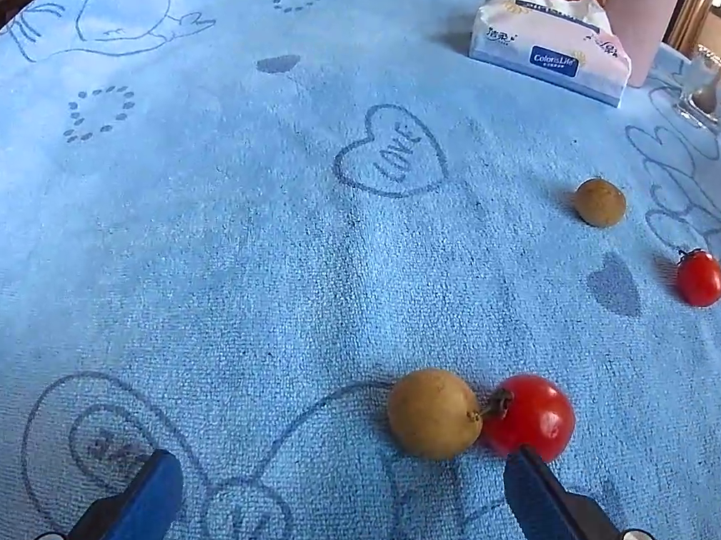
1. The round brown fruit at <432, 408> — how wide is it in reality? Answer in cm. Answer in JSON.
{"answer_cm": 2.6}
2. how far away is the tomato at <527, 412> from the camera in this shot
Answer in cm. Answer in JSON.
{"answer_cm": 11.7}
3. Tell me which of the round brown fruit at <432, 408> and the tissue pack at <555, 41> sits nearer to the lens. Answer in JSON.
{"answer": "round brown fruit"}
